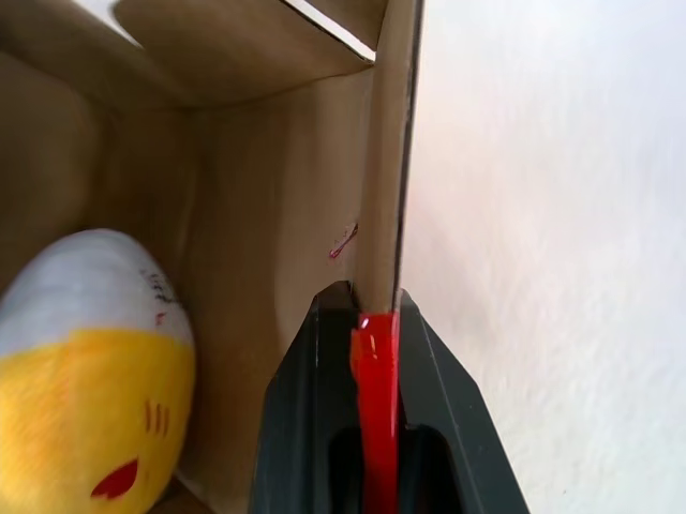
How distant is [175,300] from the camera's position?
0.145 m

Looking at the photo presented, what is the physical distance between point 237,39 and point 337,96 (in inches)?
1.38

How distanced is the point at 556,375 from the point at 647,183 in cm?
7.0

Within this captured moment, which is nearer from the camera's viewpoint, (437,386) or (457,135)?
(437,386)

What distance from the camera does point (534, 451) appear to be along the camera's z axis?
5.40 inches

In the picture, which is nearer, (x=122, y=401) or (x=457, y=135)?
(x=122, y=401)

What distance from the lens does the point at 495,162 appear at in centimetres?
15.6

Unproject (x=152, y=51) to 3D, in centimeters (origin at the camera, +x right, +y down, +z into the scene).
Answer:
(-6.3, -7.0, 14.4)

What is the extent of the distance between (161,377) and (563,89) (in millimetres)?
169

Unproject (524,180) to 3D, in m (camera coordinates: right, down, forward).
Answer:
(0.068, -0.027, 0.152)

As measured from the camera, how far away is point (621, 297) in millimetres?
135

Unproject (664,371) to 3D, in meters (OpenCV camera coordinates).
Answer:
(0.101, 0.035, 0.128)

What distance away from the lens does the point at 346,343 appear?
6.8 cm

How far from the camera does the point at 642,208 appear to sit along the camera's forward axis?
138 mm

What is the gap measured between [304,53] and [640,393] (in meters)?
0.148

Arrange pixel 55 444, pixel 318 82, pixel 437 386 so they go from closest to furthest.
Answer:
pixel 437 386, pixel 55 444, pixel 318 82

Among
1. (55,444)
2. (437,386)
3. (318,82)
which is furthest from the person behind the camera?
(318,82)

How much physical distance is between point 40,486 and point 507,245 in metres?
0.152

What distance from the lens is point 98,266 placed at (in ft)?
0.440

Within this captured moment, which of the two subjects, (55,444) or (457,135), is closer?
(55,444)

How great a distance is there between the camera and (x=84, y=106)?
17.6cm

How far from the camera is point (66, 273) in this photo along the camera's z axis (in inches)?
5.06
